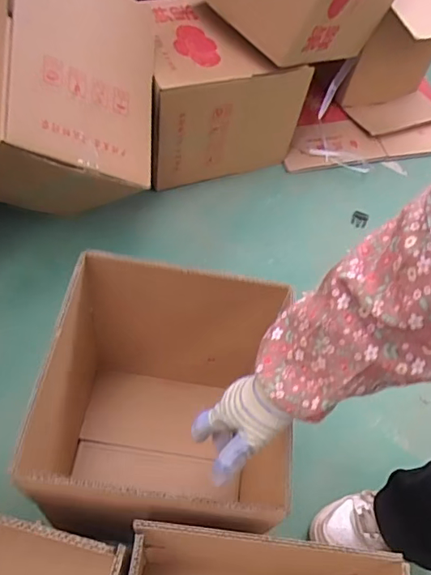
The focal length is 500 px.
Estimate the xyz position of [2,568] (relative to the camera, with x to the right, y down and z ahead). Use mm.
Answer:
(-322, 424, 748)

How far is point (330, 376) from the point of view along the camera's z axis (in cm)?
39.4

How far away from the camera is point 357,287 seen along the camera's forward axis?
1.194 ft

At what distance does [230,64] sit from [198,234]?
36.8cm

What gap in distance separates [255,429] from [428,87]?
4.961ft

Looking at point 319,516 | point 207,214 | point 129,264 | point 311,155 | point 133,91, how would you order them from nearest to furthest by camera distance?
point 129,264 → point 319,516 → point 133,91 → point 207,214 → point 311,155

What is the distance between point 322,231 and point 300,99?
12.43 inches

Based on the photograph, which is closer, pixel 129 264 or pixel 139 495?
pixel 139 495

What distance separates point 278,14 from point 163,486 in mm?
963

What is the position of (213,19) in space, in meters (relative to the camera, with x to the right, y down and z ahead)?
(-0.004, -0.570, 1.086)

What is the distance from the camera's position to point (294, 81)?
3.673 feet

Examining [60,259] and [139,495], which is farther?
[60,259]

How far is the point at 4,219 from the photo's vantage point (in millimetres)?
1029

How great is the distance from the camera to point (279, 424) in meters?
0.456

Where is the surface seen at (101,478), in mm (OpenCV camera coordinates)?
(-186, 311, 813)

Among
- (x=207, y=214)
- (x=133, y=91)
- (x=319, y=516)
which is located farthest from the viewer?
(x=207, y=214)

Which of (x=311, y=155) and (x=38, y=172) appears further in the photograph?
(x=311, y=155)

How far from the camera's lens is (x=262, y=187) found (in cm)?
129.9

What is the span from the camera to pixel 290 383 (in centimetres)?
42.9

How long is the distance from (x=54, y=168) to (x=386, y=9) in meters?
0.915

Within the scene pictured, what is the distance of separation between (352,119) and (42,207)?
0.923 metres

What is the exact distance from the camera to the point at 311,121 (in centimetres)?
143.4

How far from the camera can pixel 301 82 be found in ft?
3.744
